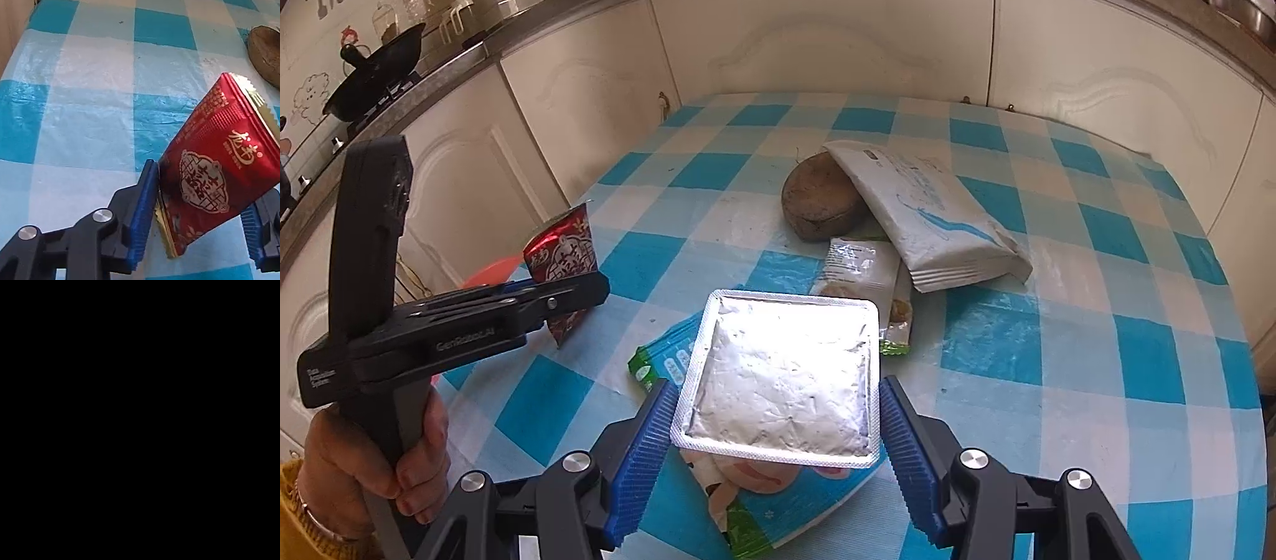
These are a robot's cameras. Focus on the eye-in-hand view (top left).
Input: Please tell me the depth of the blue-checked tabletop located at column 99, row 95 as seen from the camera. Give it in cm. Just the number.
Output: 16.6
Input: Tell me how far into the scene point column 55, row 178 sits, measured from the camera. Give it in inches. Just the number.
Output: 5.2
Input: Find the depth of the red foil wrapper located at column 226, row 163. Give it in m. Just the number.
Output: 0.080
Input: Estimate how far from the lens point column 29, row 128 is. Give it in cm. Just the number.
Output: 14.4
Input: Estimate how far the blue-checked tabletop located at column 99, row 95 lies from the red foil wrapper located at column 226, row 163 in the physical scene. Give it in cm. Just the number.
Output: 10.7
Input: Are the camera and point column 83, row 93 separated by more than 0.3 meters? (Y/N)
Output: N.
